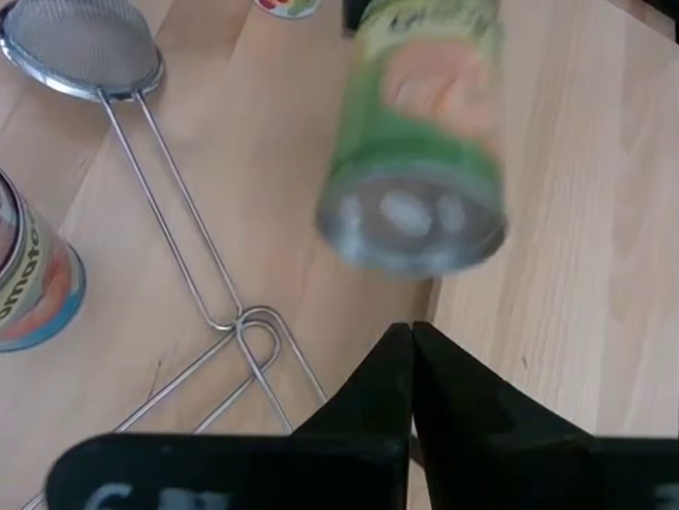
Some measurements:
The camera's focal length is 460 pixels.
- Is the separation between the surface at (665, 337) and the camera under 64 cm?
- yes
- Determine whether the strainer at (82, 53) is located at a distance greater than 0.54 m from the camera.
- no
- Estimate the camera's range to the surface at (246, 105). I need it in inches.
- 12.3 in
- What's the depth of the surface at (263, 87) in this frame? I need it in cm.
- 32.0 cm
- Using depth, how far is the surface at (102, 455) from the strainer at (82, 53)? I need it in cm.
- 28.4 cm
